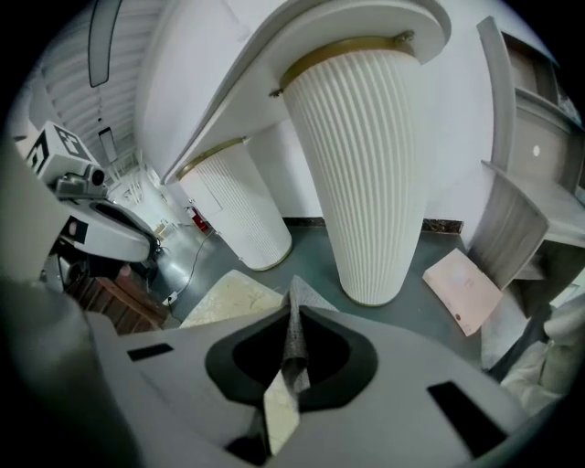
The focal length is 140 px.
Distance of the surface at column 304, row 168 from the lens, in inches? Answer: 30 inches.
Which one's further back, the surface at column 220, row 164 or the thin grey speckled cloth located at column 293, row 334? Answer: The surface at column 220, row 164.
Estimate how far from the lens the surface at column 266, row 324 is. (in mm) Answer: 75 millimeters.
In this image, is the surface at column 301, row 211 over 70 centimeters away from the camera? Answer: Yep.
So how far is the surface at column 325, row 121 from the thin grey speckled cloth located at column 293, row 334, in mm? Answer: 263 millimeters.
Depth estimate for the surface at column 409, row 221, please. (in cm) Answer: 23 centimeters.
